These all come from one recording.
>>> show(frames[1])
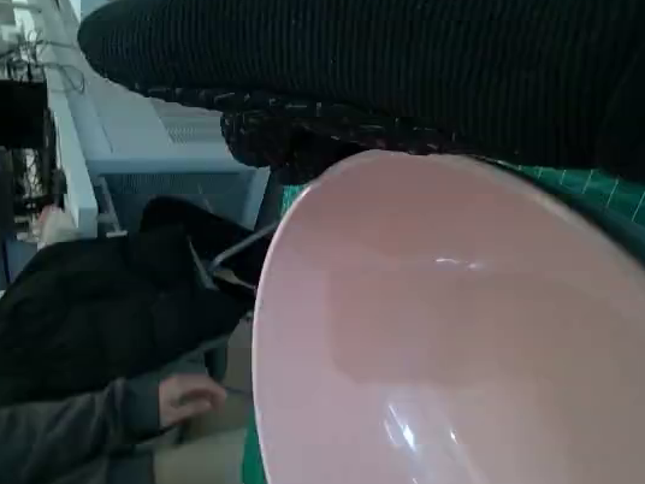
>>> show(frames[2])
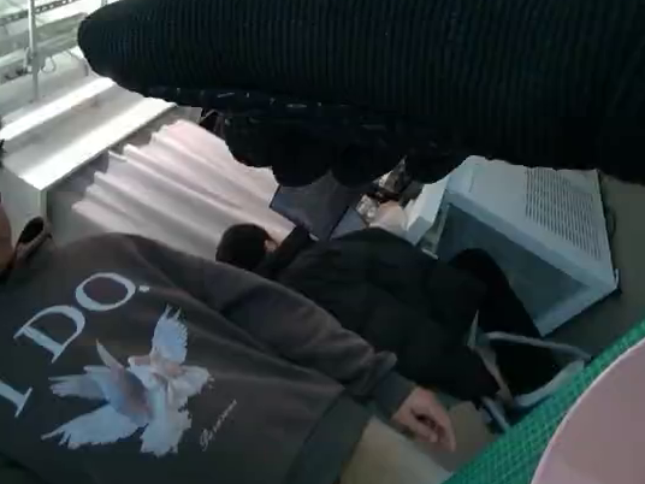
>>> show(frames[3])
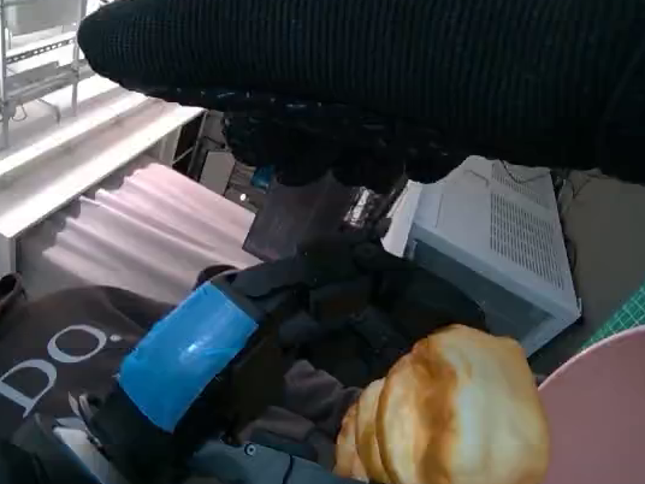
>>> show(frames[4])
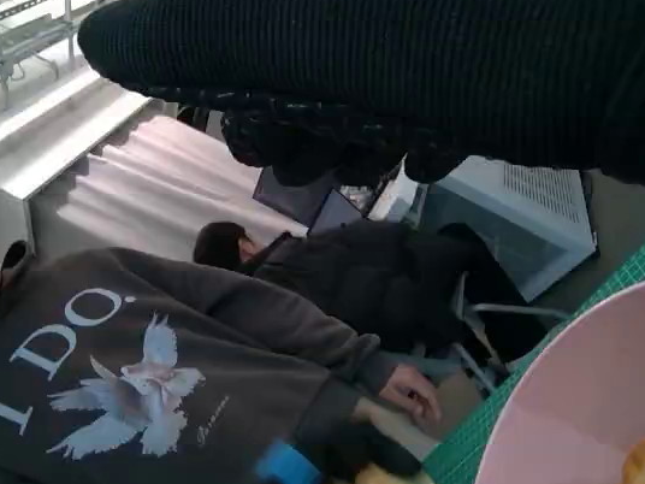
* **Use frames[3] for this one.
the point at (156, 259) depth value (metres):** 3.6
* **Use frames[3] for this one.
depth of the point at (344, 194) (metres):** 2.1
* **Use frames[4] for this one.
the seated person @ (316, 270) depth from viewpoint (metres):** 1.4
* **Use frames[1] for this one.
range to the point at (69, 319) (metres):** 1.1
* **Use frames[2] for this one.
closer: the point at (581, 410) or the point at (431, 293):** point at (581, 410)
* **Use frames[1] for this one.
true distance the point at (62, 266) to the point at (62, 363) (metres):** 0.3
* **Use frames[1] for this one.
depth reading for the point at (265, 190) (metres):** 2.1
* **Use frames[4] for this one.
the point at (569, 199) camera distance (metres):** 2.0
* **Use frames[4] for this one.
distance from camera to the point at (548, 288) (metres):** 2.0
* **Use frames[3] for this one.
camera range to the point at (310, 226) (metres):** 2.2
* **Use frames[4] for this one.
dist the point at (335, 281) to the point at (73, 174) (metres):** 2.9
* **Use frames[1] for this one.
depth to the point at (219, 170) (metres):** 1.8
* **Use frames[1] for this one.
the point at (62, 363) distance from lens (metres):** 1.1
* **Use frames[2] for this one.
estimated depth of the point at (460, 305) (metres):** 1.4
